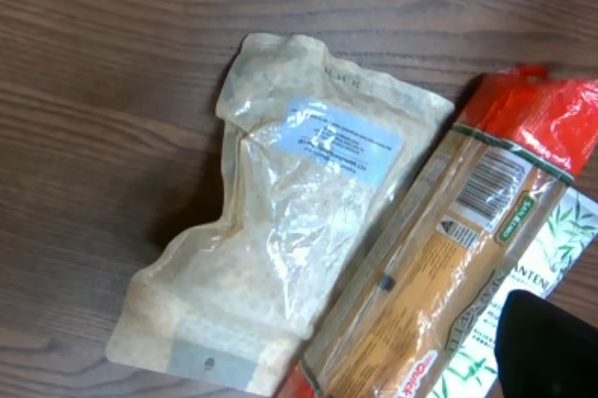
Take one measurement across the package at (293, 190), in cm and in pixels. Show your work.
Actual size ~ 21.8 cm
Edges: (206, 379), (353, 64)
Apparent size = sqrt((353 - 206)**2 + (379 - 64)**2) = 348 px
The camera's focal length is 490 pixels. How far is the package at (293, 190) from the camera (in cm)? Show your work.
Distance = focal length * actual size / apparent size = 490 * 21.8 / 348 = 30.7 cm
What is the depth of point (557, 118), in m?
0.263
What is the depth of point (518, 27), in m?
0.318
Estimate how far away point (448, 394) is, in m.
0.299
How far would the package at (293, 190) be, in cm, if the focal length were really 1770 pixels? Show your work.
Distance = focal length * actual size / apparent size = 1770 * 21.8 / 348 = 110.9 cm
